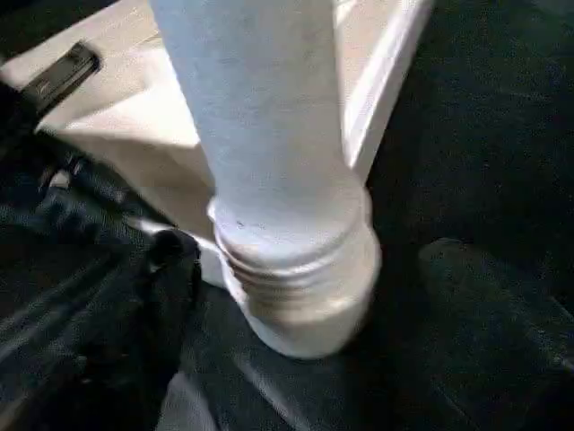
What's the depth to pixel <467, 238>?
16.6 centimetres.
